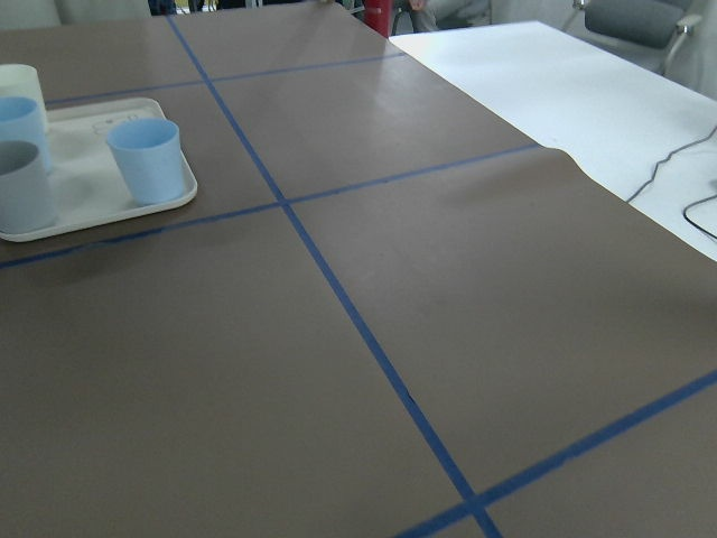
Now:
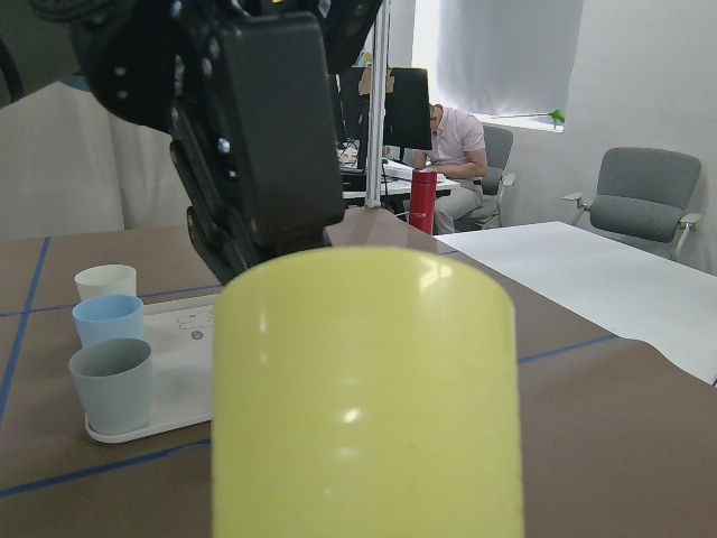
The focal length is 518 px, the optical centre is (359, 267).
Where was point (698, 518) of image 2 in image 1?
[546, 307]
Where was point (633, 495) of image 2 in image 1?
[495, 288]
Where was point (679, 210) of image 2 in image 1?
[681, 11]
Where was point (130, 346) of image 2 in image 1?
[22, 149]
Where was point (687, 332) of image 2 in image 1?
[629, 143]
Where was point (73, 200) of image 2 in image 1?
out of view
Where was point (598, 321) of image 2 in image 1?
[543, 131]
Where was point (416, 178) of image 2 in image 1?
out of view
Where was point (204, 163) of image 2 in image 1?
out of view
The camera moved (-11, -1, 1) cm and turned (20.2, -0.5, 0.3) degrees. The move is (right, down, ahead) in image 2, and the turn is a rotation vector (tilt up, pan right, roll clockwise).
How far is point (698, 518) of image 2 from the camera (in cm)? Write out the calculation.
In image 1: (546, 307)
Lens distortion: small
Without the rotation = (546, 307) rotated by (-20.2, 0.5, -0.3) degrees = (570, 504)
Shift in x = 570 − 698 = -128 px
Pixels from centre = 570 − 359 = 211 px
Depth = (focal length × move right − pixels from centre × move ahead) / shift = (518 × (-11) − 211 × 1) / (-128) = (-5698 − 211) / (-128) = -5909 / (-128) = 46.2 cm
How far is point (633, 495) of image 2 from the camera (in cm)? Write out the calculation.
In image 1: (495, 288)
Lens distortion: small
Without the rotation = (495, 288) rotated by (-20.2, 0.5, -0.3) degrees = (512, 481)
Shift in x = 512 − 633 = -121 px
Pixels from centre = 512 − 359 = 153 px
Depth = (focal length × move right − pixels from centre × move ahead) / shift = (518 × (-11) − 153 × 1) / (-121) = (-5698 − 153) / (-121) = -5851 / (-121) = 48.4 cm
